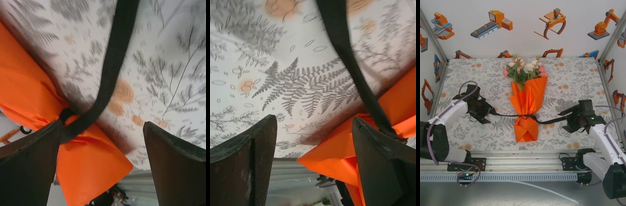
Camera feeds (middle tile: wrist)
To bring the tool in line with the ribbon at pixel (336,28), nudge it right.
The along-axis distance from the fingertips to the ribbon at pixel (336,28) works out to 6.6 cm.
